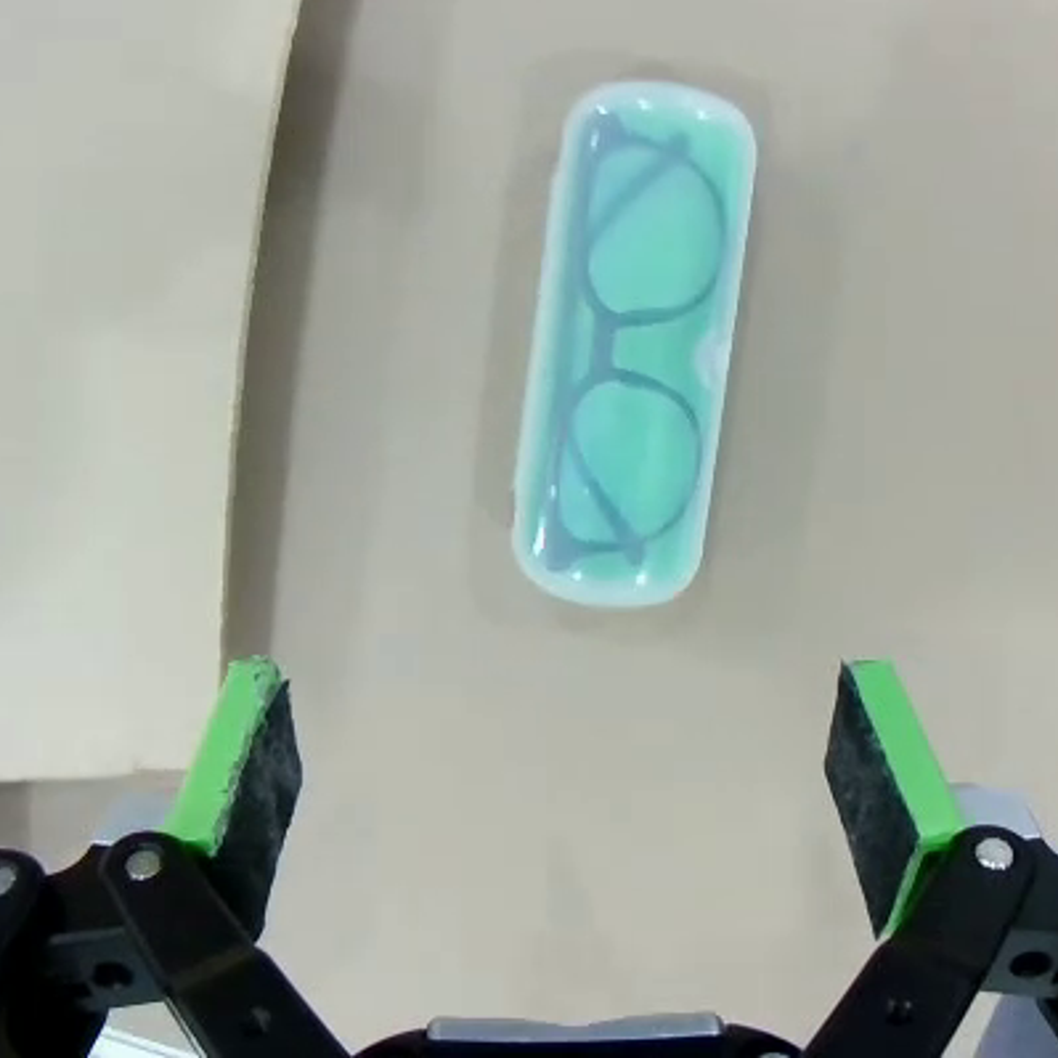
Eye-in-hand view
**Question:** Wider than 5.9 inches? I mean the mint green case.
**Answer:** no

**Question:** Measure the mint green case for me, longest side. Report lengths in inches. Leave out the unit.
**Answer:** 6.8

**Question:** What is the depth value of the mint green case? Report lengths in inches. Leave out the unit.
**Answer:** 11.4

